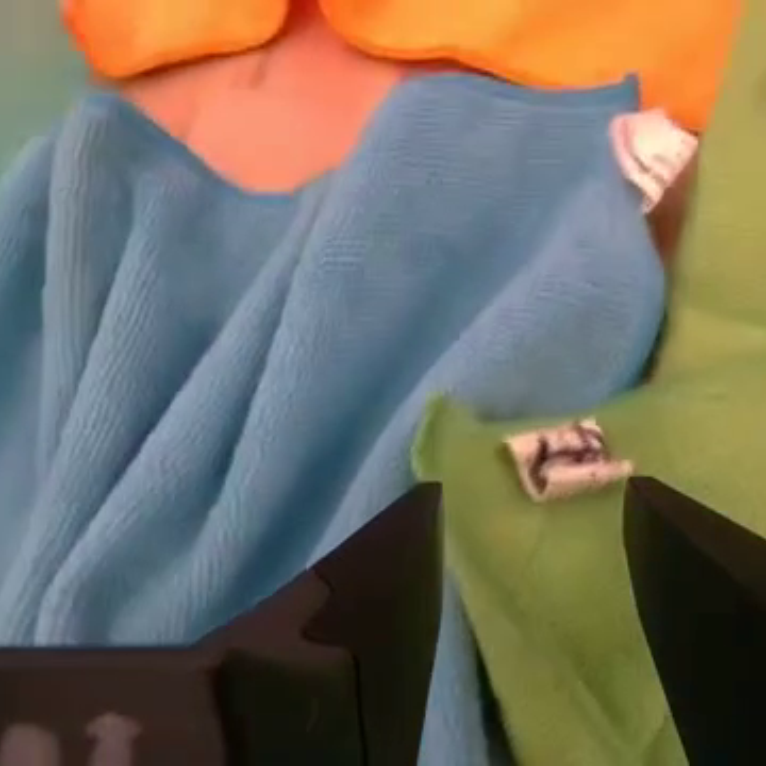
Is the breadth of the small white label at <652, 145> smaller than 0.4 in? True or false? false
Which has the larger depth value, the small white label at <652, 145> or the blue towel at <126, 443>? small white label
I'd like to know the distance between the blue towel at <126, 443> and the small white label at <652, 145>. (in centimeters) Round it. 15
